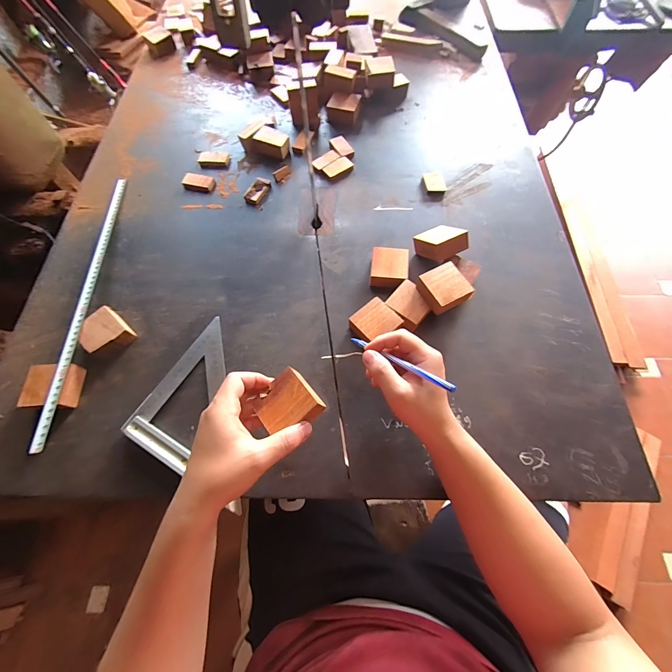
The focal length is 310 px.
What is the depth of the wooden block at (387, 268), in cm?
48.1
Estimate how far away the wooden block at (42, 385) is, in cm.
42.1
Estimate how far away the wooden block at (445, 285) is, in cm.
43.0
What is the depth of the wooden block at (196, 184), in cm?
58.2
